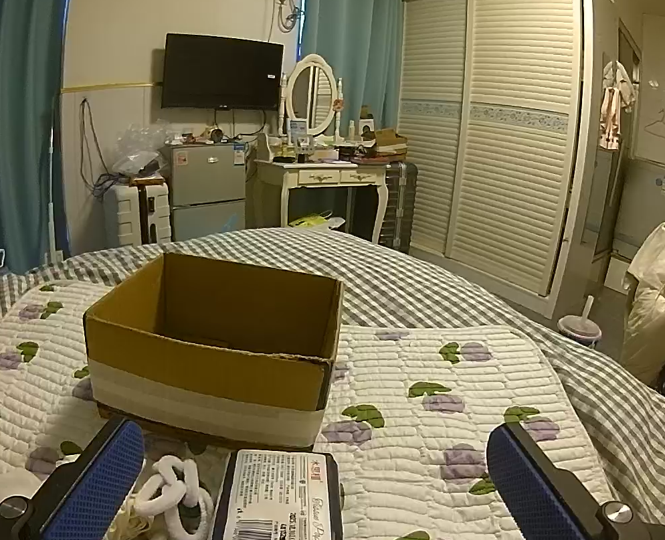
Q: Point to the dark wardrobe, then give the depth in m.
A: Not in view
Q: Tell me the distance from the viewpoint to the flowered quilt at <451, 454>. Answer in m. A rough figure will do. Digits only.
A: 0.4
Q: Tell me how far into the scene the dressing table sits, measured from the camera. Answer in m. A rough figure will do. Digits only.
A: 2.3
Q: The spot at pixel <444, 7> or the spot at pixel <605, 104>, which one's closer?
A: spot at pixel <605, 104>
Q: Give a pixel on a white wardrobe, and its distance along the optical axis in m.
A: <498, 119>, 2.3 metres
